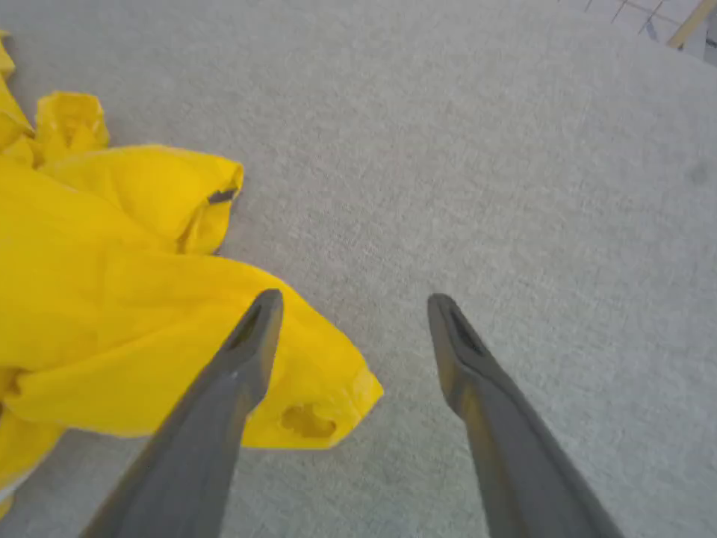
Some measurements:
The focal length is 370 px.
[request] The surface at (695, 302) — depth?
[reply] 164mm
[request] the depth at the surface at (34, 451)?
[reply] 112mm
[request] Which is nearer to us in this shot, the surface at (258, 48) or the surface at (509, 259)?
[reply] The surface at (509, 259)
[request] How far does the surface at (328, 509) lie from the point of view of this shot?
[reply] 133mm
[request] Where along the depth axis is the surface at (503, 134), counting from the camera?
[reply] 191mm
